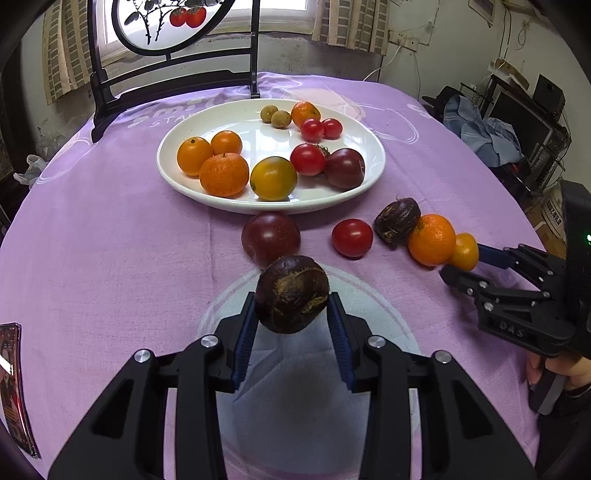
If the small yellow-green round fruit located at [273, 177] were perfectly sharp in this shot, would any blur on the dark brown chestnut-like fruit located at [292, 289] come from it being in front of the focus or behind the focus?
=> In front of the focus.
In a depth visualization where nearer surfaces are drawn brighter, which would appear brighter, the dark brown chestnut-like fruit located at [292, 289] or the small yellow-green round fruit located at [273, 177]?
=> The dark brown chestnut-like fruit.
If the robot collected items in top-down order as shown in the photo, which of the small yellow-green round fruit located at [273, 177] or the dark brown chestnut-like fruit located at [292, 289] would be collected earlier?
=> The small yellow-green round fruit.
